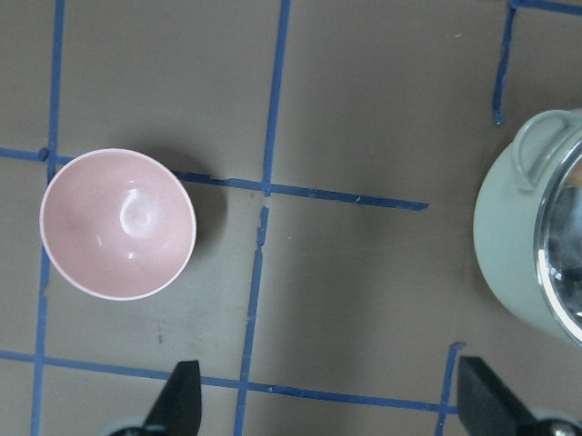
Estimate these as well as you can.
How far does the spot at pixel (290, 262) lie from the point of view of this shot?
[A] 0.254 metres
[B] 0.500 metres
[B]
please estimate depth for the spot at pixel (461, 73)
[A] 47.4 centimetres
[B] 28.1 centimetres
[A]
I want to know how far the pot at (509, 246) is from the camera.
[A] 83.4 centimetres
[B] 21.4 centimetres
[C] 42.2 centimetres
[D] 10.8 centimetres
[C]
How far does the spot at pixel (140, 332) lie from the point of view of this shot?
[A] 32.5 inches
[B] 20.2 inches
[B]
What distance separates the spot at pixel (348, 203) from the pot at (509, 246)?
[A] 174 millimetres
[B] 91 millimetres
[A]
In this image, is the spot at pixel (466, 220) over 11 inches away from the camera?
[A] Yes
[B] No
[A]
